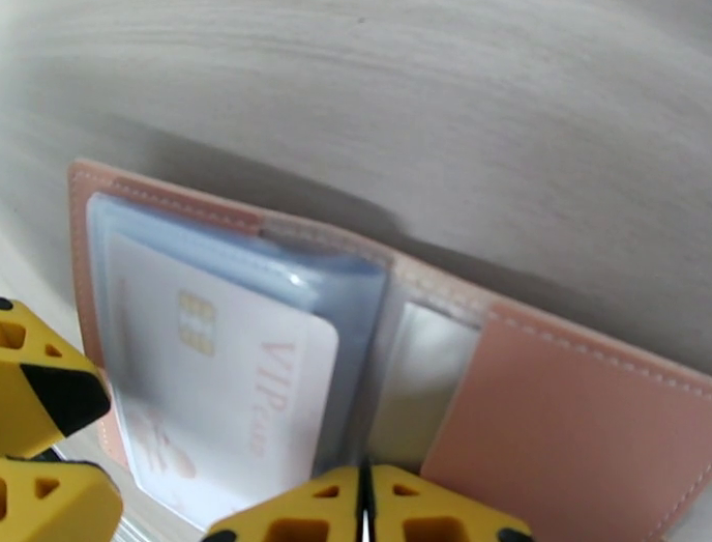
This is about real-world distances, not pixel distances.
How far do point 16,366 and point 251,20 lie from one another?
0.095 meters

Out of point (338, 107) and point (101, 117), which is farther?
point (101, 117)

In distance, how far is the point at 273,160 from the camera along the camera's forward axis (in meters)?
0.080

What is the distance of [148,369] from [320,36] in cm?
7.7

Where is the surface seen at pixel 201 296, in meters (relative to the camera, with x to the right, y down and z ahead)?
(-0.027, 0.005, 0.074)

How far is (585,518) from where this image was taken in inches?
2.61

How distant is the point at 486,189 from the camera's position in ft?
0.213

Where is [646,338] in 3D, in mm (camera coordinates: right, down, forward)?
(48, 11, 59)

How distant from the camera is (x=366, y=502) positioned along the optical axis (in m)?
0.079

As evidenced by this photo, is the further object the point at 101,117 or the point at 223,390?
the point at 101,117

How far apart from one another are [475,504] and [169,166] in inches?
3.80

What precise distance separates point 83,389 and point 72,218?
0.139 ft

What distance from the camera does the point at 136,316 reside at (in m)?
0.084

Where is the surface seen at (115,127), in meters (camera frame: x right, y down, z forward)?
(-0.065, -0.038, 0.099)

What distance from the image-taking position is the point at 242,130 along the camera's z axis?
0.081 meters

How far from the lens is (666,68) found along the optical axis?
0.151 ft

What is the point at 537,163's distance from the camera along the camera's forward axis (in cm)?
6.0

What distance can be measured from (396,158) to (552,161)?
0.99 inches

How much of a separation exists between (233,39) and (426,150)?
0.046m

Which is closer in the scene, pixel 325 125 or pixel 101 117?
pixel 325 125

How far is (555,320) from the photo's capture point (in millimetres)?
61
